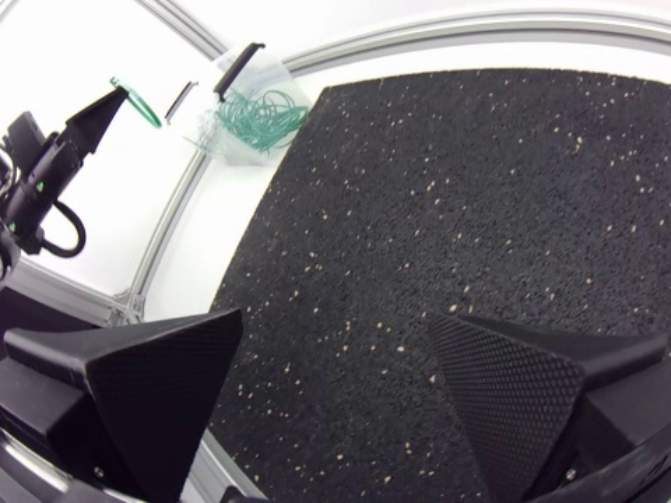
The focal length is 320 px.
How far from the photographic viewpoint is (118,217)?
0.65 metres

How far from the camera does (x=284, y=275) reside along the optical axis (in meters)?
0.40

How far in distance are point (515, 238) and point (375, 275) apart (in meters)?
0.14

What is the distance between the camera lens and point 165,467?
57 millimetres

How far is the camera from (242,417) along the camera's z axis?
0.35m

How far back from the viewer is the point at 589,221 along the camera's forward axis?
0.20m

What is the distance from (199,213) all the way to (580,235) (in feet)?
2.26

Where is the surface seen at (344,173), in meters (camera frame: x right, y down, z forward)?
(0.012, -0.101, 0.404)

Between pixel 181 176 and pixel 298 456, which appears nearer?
pixel 298 456

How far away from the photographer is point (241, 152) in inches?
20.85

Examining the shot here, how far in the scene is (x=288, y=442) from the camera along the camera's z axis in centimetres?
29.9

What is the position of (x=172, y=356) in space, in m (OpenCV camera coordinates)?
(-0.038, 0.025, 0.065)

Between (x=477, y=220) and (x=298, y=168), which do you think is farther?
(x=298, y=168)

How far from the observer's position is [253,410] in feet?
1.13

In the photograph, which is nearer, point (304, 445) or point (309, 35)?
point (304, 445)

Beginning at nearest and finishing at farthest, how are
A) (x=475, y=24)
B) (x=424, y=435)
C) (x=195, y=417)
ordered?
(x=195, y=417) < (x=424, y=435) < (x=475, y=24)

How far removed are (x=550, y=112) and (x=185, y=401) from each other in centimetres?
37.2

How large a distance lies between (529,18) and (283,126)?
0.44 meters

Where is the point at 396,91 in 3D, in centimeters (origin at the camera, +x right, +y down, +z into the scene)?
(8.7, -22.9, 40.9)

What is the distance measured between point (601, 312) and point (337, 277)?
0.864 feet

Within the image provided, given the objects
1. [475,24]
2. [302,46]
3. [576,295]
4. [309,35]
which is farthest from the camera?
[302,46]

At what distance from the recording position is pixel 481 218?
270mm

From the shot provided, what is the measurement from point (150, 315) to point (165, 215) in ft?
0.82
